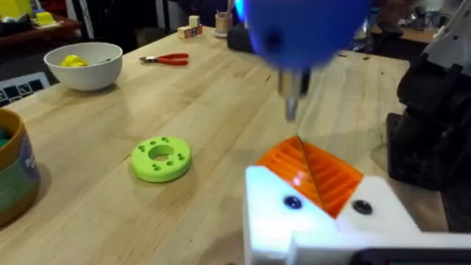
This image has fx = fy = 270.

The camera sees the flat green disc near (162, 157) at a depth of 42.0 cm.
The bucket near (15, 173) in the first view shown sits 30.1 cm from the camera.
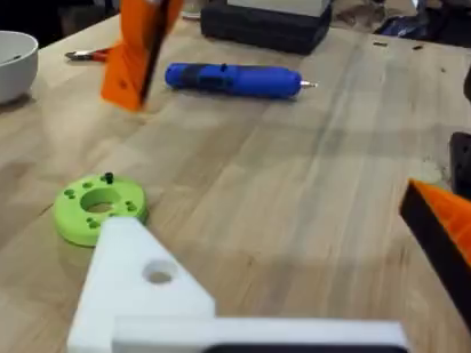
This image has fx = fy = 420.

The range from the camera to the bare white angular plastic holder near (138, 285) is 12.6 cm.
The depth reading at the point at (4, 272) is 34.8 cm.
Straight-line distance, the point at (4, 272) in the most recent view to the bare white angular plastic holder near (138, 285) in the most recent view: 28.3 cm.
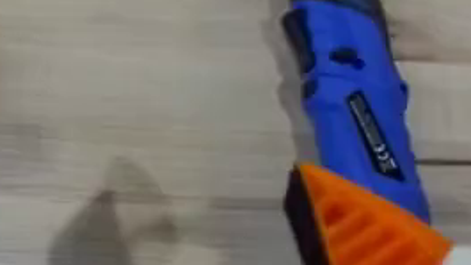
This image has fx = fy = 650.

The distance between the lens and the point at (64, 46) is 37.9 cm.
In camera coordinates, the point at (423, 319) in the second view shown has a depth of 34.3 cm.
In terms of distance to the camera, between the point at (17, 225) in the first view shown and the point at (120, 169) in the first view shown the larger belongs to the point at (120, 169) in the first view shown.
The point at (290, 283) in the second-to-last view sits 36.2 cm from the camera.
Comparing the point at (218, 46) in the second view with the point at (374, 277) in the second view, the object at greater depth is the point at (218, 46) in the second view.
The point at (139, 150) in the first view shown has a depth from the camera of 40.6 cm.
